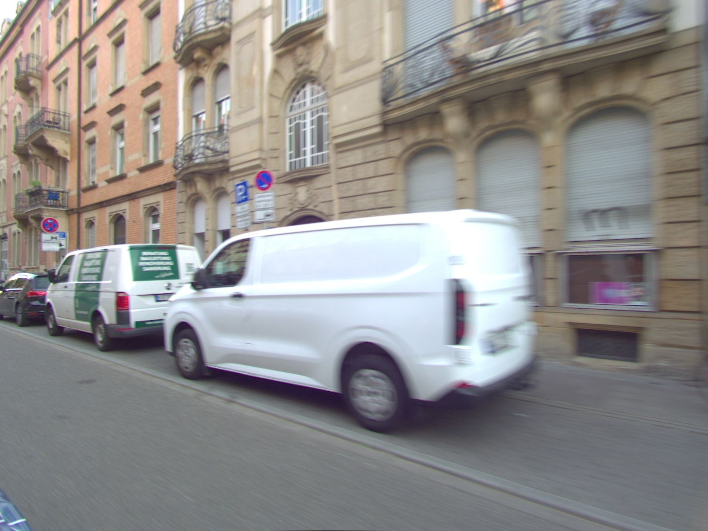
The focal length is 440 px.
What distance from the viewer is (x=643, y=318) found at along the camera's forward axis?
592 centimetres

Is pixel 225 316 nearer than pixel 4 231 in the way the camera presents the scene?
Yes

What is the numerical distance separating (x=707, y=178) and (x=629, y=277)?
56.7 inches

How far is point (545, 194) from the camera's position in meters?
6.92

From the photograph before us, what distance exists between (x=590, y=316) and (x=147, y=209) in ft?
45.8

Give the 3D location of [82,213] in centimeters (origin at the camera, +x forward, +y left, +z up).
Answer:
(1889, 1198, 222)

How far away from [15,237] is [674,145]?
32203 millimetres

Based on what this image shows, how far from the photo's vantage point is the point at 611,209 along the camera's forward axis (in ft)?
21.2

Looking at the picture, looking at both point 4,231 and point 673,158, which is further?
point 4,231

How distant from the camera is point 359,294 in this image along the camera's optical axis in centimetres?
400

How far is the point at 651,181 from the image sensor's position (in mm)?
6215

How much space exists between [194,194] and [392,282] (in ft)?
35.7

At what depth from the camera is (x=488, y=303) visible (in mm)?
3652

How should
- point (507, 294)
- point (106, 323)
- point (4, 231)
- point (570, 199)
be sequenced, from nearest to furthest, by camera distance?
point (507, 294)
point (570, 199)
point (106, 323)
point (4, 231)

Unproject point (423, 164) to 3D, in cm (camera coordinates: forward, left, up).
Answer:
(840, -129, 186)

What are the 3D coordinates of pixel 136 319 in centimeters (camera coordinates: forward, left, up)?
(749, 377, -91)

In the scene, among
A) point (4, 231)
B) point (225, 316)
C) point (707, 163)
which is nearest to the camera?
point (225, 316)

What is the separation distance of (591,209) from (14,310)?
13.9m

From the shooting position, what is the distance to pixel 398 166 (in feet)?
28.0

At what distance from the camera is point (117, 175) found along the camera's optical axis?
17244 millimetres

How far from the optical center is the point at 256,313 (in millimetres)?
4859

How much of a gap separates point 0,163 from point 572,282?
117ft

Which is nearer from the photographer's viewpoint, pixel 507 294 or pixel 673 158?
pixel 507 294
